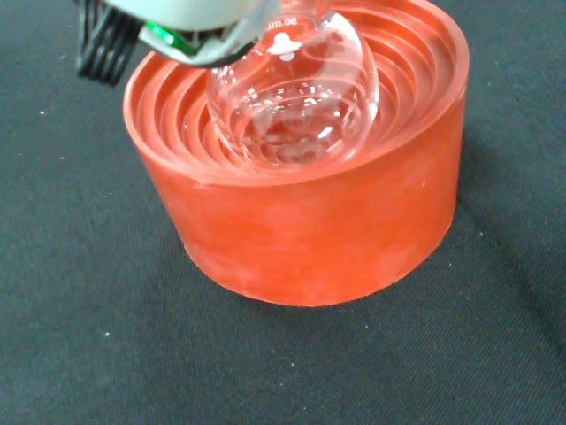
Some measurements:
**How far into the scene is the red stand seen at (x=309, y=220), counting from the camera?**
approximately 0.128 meters

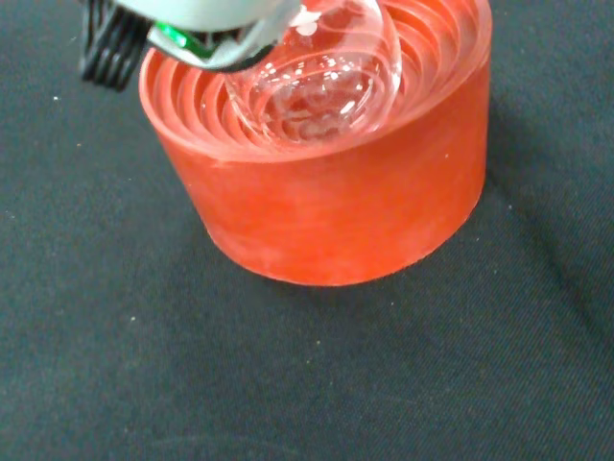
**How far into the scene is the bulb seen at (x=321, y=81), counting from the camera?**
approximately 0.159 meters

